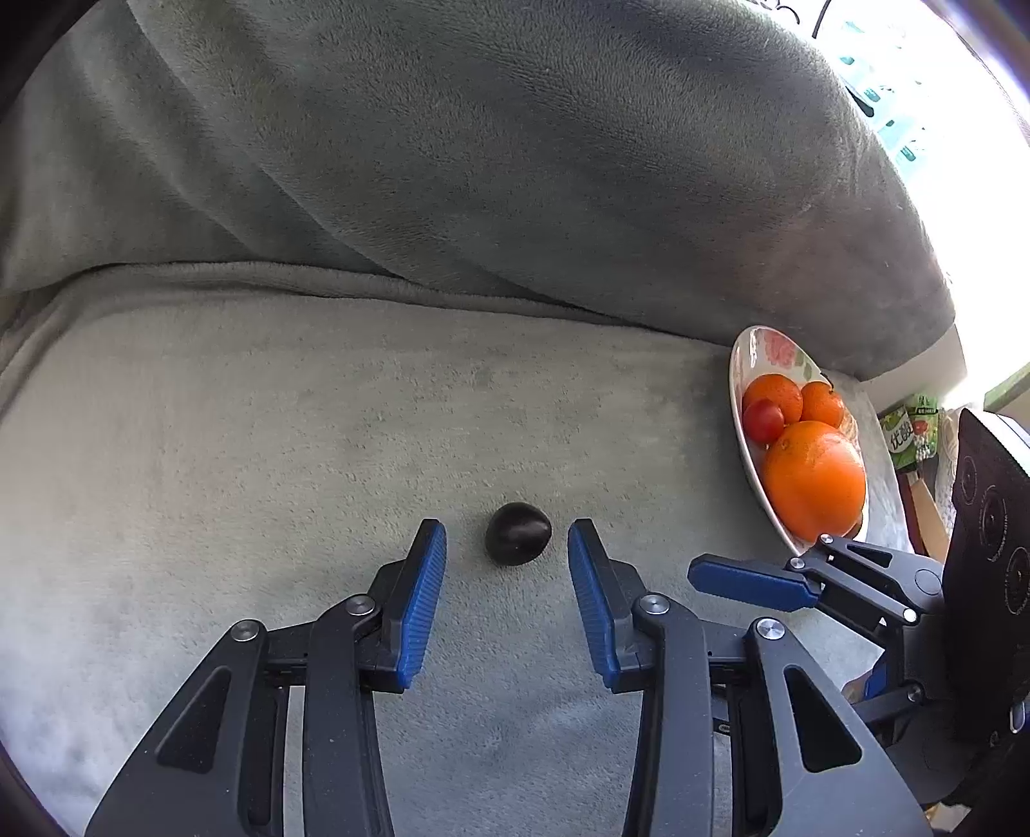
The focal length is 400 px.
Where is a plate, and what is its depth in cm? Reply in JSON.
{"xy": [763, 349], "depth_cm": 23.3}
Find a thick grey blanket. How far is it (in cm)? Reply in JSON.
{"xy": [674, 167], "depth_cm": 11.0}
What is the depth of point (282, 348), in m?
0.148
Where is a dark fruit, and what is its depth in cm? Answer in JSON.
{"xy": [516, 530], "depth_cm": 13.4}
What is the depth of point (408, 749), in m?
0.102
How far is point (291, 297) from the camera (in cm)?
16.0
